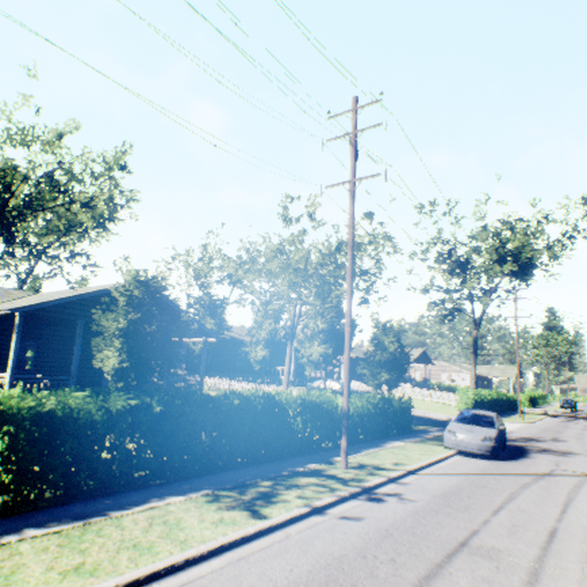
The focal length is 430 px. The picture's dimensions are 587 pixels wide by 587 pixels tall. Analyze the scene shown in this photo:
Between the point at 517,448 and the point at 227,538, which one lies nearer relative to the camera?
the point at 227,538

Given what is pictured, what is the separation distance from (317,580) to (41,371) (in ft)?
67.2

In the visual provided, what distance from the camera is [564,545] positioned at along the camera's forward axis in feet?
26.0

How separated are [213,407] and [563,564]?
7.93 m

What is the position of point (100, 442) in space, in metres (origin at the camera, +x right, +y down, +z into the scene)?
(-4.04, 3.14, 8.77)

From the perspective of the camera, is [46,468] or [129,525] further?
[46,468]

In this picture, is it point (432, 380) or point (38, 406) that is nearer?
point (38, 406)

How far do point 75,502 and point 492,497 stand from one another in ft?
31.8

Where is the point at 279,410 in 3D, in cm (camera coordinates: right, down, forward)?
(-50, 376, 1372)

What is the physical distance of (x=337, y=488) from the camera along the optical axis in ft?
33.8

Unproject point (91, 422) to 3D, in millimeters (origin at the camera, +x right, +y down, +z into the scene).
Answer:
(-4120, 2640, 8526)

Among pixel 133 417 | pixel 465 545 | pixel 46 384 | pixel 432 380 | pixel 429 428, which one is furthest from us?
pixel 432 380

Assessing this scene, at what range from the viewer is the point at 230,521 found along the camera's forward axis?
755cm

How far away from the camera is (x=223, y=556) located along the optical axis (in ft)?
20.9

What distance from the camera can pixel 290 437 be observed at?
14.3 m

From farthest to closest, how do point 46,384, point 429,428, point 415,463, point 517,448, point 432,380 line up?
point 432,380
point 429,428
point 46,384
point 517,448
point 415,463

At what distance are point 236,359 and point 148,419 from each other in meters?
34.1

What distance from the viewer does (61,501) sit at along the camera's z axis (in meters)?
8.23

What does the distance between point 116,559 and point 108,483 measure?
11.1 ft

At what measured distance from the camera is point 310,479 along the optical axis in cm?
1105

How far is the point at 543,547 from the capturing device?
7.78m

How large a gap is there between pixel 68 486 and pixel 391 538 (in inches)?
243

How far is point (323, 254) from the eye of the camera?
23.0 meters
